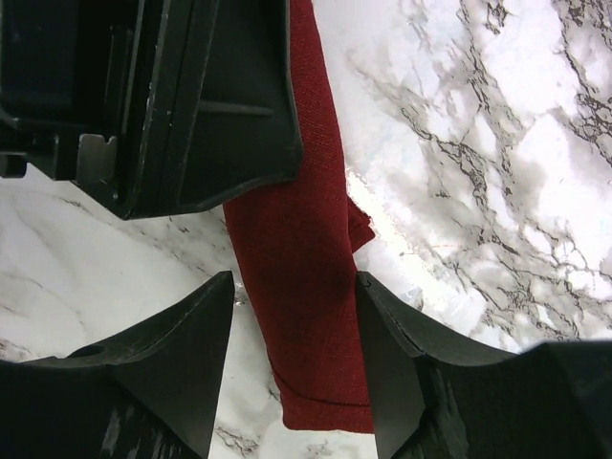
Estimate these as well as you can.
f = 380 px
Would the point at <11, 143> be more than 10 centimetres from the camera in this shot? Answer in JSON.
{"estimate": false}
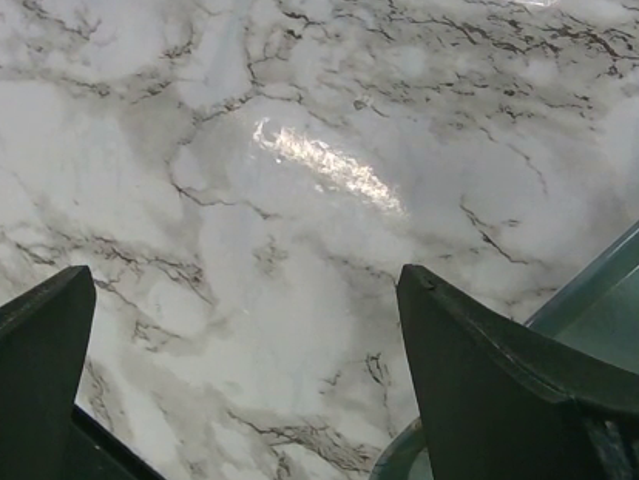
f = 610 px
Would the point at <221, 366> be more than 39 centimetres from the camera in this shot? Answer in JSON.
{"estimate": false}
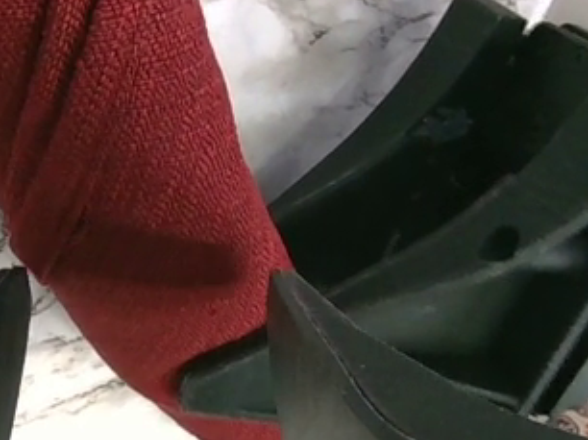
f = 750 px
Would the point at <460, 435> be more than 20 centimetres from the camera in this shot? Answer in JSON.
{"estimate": false}
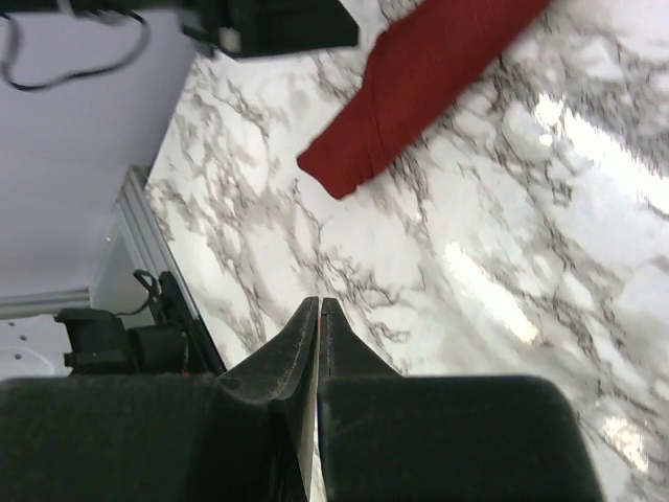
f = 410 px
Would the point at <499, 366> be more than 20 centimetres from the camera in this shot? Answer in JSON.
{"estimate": true}
